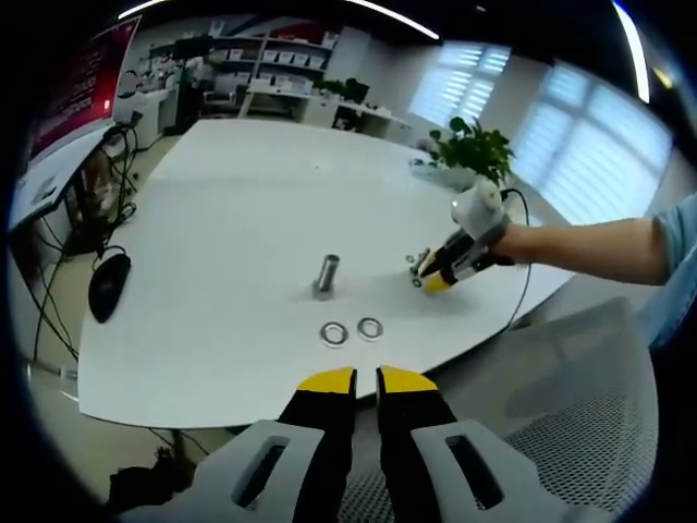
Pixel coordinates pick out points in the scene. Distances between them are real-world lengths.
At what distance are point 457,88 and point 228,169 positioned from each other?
4040 millimetres

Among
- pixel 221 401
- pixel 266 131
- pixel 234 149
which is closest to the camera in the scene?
pixel 221 401

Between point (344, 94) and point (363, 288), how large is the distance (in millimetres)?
3827

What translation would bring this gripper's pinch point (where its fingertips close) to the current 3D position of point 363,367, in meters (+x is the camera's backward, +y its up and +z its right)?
(-0.140, -0.075, 0.004)

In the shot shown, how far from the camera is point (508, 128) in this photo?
7.319 ft

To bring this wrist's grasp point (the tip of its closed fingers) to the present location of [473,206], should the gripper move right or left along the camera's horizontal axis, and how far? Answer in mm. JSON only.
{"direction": "right", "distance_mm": 151}

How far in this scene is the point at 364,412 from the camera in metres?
0.226

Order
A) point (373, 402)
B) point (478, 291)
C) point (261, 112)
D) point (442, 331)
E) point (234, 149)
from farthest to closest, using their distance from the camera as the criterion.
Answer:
point (261, 112)
point (234, 149)
point (478, 291)
point (442, 331)
point (373, 402)

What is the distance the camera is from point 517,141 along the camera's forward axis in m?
2.166

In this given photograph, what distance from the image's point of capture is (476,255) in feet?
1.047

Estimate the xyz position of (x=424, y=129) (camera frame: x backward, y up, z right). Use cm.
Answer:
(-356.3, 247.2, 112.8)

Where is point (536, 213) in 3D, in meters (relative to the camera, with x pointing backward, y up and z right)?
(-2.151, 0.632, 2.102)

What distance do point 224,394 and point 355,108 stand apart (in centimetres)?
350.8

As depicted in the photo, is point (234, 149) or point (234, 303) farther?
point (234, 149)

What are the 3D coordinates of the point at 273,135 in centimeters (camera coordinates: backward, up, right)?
(-75.8, 51.0, -34.7)

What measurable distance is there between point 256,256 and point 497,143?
1.056 metres

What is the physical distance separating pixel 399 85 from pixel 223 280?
5257mm

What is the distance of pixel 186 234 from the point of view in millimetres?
304

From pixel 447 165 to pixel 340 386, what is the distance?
102.6cm

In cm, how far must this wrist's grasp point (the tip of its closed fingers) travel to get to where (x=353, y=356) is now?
15.9

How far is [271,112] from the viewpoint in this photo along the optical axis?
385.2 cm

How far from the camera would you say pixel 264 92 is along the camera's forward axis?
2.058m

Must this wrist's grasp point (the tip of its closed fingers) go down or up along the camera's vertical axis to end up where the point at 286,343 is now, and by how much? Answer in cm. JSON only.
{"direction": "down", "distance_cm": 4.2}

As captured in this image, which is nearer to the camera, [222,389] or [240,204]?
[222,389]

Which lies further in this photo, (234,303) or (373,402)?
(234,303)

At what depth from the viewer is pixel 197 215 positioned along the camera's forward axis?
0.343 m

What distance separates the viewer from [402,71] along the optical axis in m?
3.571
